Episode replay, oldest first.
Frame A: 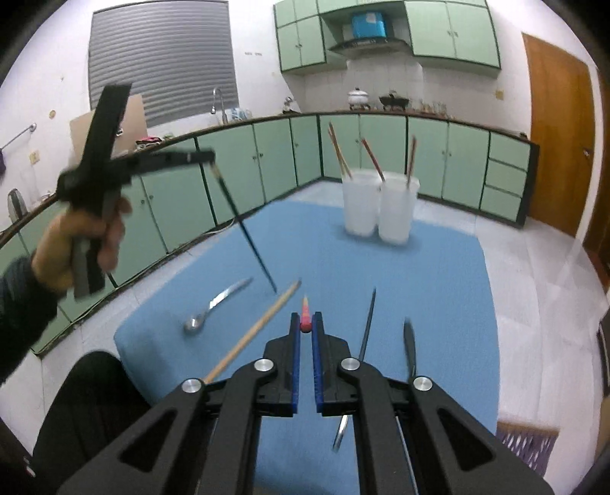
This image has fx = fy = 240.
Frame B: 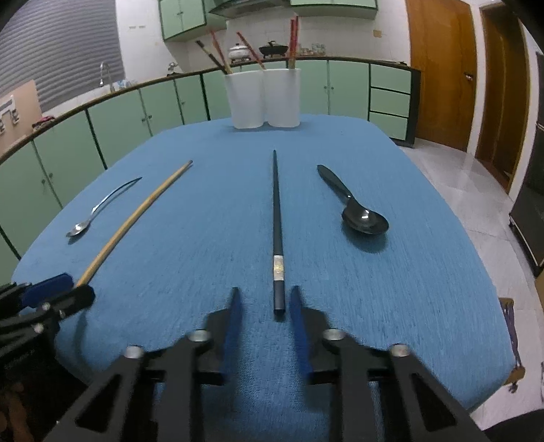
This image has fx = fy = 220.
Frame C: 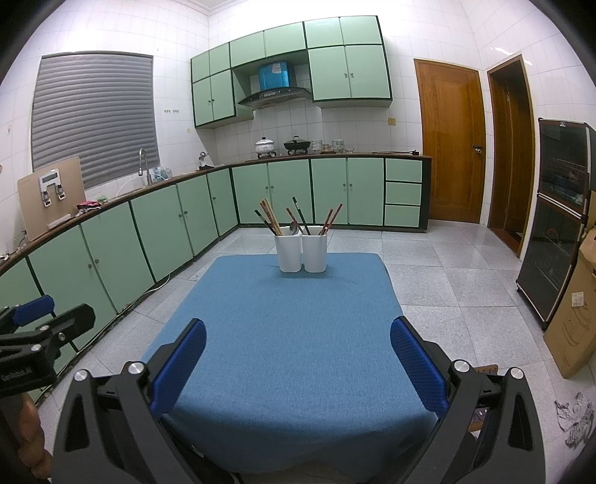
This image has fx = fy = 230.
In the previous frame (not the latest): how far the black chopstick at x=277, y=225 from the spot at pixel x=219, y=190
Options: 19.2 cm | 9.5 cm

9.5 cm

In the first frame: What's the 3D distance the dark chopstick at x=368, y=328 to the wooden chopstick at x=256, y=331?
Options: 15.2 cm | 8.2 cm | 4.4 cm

15.2 cm

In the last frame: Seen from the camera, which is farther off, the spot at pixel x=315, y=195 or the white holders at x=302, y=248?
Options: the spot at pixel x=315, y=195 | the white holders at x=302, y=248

the spot at pixel x=315, y=195

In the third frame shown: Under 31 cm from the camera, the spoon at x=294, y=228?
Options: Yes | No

No

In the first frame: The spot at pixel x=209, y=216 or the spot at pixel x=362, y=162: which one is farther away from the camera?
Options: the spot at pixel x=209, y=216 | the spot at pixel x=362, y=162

the spot at pixel x=362, y=162

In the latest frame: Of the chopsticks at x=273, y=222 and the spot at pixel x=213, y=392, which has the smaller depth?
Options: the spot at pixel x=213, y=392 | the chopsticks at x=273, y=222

the spot at pixel x=213, y=392

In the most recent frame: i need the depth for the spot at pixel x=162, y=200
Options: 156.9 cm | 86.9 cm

156.9 cm

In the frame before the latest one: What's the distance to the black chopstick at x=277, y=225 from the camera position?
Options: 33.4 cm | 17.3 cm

17.3 cm

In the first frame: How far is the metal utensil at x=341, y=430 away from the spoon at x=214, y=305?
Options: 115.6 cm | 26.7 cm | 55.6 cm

26.7 cm

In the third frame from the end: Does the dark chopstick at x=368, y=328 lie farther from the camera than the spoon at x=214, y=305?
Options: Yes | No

No

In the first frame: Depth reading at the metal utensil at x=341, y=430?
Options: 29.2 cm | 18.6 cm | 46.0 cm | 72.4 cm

18.6 cm

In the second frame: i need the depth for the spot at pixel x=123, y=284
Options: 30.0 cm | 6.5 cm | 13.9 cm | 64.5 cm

13.9 cm

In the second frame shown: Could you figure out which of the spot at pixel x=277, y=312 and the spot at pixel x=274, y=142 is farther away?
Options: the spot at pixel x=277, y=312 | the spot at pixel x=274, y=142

the spot at pixel x=274, y=142

